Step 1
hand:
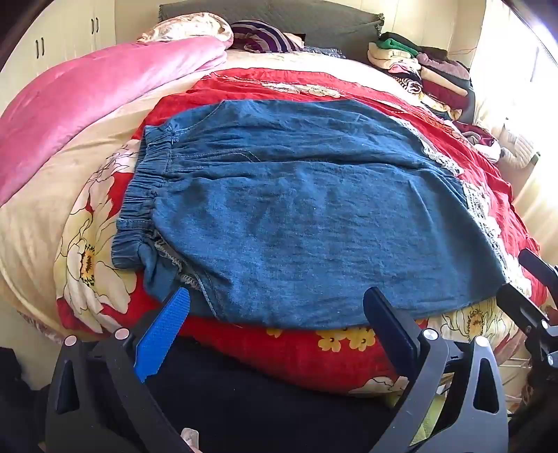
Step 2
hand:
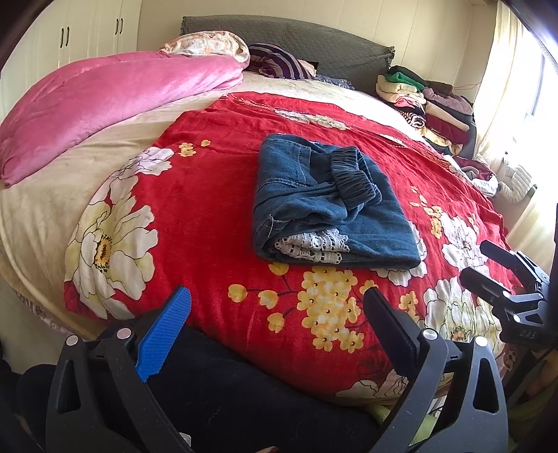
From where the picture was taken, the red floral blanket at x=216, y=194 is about 24cm away.
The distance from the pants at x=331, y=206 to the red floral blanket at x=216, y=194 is 13cm.
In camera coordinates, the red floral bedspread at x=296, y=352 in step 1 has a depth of 15cm.
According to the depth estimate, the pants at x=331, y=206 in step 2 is 18cm from the camera.
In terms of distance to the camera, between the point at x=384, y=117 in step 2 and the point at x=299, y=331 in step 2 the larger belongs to the point at x=384, y=117 in step 2.
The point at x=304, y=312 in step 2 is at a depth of 18cm.
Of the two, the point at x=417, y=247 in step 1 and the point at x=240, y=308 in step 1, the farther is the point at x=417, y=247 in step 1.
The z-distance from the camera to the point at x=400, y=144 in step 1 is 32cm.
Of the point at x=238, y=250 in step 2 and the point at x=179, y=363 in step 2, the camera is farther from the point at x=238, y=250 in step 2.
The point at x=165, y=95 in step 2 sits 50cm from the camera.
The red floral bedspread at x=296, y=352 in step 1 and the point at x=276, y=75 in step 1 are 66cm apart.
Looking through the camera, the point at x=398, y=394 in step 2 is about 16cm away.
